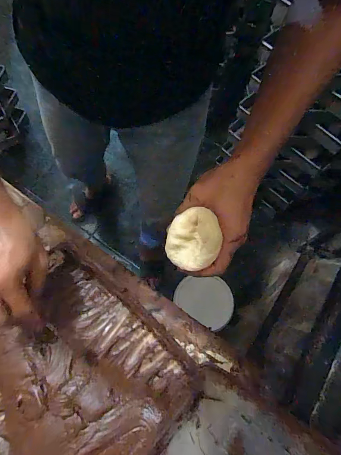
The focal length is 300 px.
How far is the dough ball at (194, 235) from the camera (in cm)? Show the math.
Edge pixels: (193, 206), (193, 272)
Real span: about 7.5 cm
Span in pixels = 272 - 206 = 66 px
Distance from the camera = focal length * real span / span in pixels = 300 * 7.5 / 66 = 34.1 cm
